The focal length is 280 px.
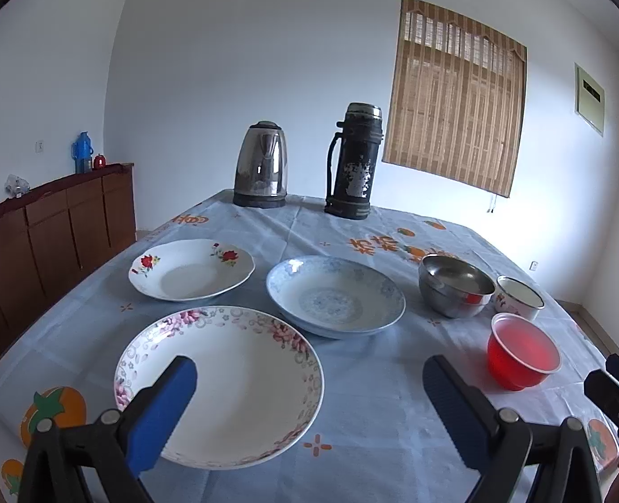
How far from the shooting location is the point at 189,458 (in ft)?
0.422

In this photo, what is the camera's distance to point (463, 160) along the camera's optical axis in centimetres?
185.5

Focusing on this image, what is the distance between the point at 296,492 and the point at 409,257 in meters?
0.502

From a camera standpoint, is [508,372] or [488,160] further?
[488,160]

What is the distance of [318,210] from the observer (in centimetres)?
80.3

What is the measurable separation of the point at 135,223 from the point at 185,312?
2.616m

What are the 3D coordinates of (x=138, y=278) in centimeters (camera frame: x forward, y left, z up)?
(30.9, 22.4, -3.0)

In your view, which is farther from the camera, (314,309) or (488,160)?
(488,160)

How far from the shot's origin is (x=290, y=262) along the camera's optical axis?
1.268 feet

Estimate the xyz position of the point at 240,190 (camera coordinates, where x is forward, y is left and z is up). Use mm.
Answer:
(761, 198, 179)

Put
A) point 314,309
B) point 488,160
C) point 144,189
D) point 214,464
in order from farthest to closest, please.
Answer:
point 144,189, point 488,160, point 314,309, point 214,464

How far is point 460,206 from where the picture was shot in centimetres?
197.8

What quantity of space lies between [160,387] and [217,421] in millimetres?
133

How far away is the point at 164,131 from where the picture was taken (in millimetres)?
1960

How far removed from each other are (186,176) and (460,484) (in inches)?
96.02

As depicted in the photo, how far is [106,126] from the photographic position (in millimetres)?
1943

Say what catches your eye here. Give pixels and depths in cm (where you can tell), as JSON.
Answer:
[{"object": "red-rose plate", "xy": [190, 269], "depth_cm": 38.7}, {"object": "brown sideboard", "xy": [38, 234]}, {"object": "small white enamel bowl", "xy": [518, 297]}, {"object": "red plastic bowl", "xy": [522, 360]}, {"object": "pink-flowered plate", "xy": [222, 381], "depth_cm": 21.2}, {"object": "steel bowl", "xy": [456, 284]}]

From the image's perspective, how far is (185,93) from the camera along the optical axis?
182.2cm
